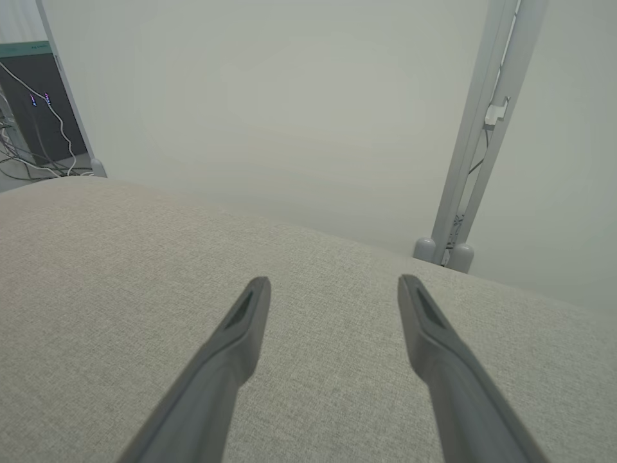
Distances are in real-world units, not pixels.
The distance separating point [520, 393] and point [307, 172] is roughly 561 millimeters.
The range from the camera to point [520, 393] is 197 millimeters.
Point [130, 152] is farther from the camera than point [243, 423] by 737 millimeters.
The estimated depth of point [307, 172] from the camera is 686 millimeters.
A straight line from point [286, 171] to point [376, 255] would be 396 millimeters long.
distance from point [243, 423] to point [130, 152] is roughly 921 millimeters
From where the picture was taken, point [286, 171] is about 708 millimeters away.
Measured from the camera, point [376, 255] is 367 millimeters away.
